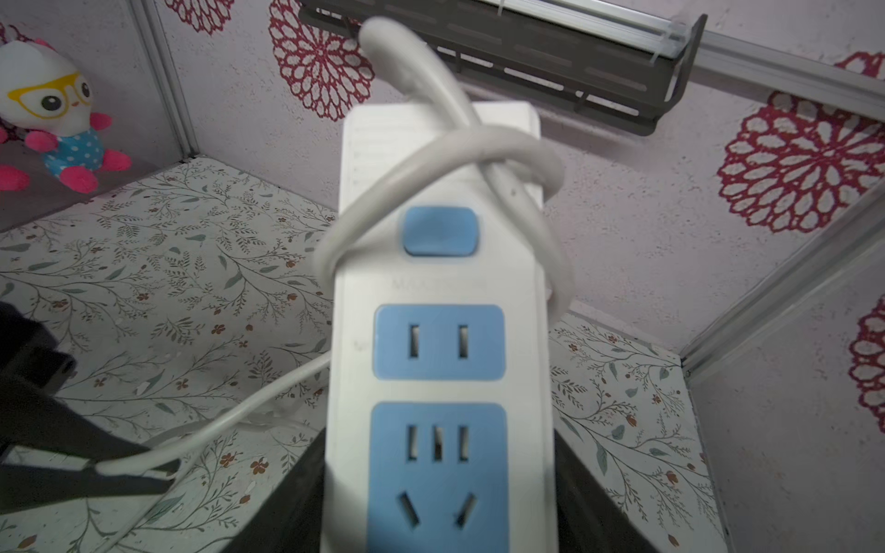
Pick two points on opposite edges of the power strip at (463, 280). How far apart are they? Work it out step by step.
True size ≈ 9.5 cm
Endpoints: (322, 515), (548, 142)
Size in pixels = √((548 - 322)² + (515 - 142)²) = 436 px
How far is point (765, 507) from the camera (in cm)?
40.5
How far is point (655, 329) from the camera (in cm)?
61.6
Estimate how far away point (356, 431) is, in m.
0.07
